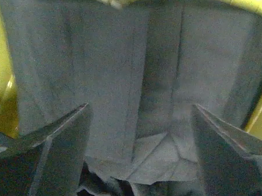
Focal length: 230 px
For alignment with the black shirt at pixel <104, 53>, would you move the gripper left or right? left
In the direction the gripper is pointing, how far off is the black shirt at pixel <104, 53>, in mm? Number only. 45
